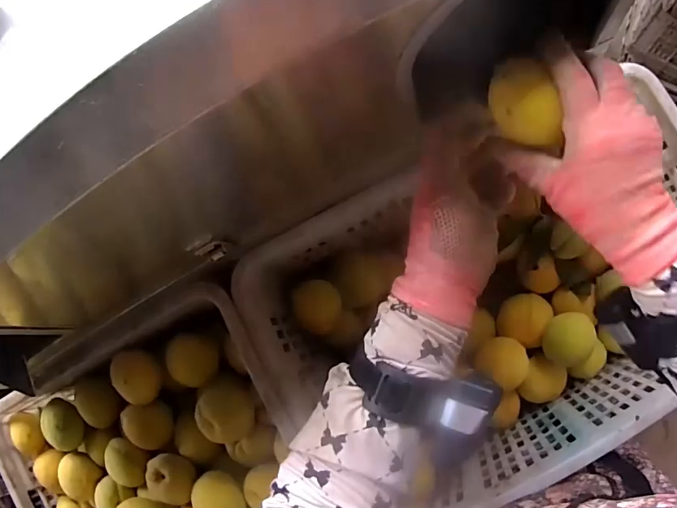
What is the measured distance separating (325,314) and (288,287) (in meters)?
0.062

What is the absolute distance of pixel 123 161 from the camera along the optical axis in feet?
0.852

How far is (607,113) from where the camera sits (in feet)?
0.865

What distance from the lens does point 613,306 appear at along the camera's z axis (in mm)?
343

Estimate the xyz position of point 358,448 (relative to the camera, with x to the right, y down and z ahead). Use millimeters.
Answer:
(9, 134, 328)

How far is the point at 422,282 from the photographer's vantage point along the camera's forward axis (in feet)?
1.126

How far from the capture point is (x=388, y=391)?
33.2cm

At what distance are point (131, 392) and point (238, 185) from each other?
301mm

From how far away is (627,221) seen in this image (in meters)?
0.273

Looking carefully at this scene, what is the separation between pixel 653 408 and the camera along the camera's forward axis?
0.433m

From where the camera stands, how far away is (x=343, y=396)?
347mm

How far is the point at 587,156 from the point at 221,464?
56.9 centimetres

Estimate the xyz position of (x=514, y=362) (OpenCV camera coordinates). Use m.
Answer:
(0.231, 0.150, 0.633)

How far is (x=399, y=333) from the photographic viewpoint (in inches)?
13.46

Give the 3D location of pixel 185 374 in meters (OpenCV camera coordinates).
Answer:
(-0.195, 0.150, 0.597)
